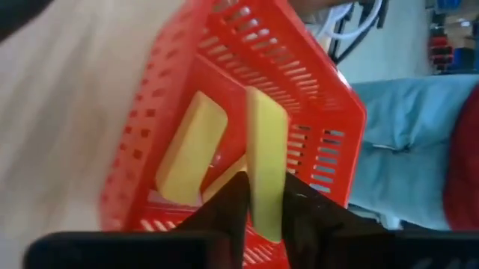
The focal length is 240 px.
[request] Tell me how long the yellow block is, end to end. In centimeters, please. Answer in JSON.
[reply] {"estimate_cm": 5.0}
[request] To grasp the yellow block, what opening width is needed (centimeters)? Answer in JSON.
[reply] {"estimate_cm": 1.4}
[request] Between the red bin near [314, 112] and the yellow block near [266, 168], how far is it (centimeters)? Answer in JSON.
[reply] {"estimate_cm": 12.4}
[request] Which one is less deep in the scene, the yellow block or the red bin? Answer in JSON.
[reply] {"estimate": "yellow block"}
